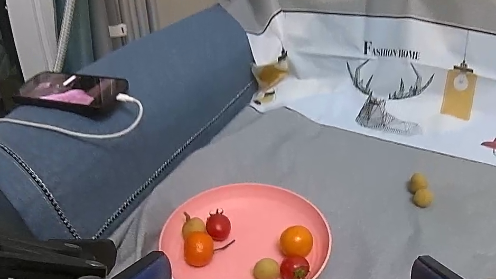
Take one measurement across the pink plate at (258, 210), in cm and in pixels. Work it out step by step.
Real span ≈ 19.7 cm
Edges: (159, 246), (330, 246)
Apparent span = 330 - 159 = 171 px
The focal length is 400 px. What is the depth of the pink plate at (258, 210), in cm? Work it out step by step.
Depth = focal length * real span / apparent span = 400 * 19.7 / 171 = 46.1 cm
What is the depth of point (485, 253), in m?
0.448
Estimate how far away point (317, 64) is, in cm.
82.1
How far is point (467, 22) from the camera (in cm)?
68.1
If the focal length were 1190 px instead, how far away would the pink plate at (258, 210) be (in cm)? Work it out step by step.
Depth = focal length * real span / apparent span = 1190 * 19.7 / 171 = 137.1 cm
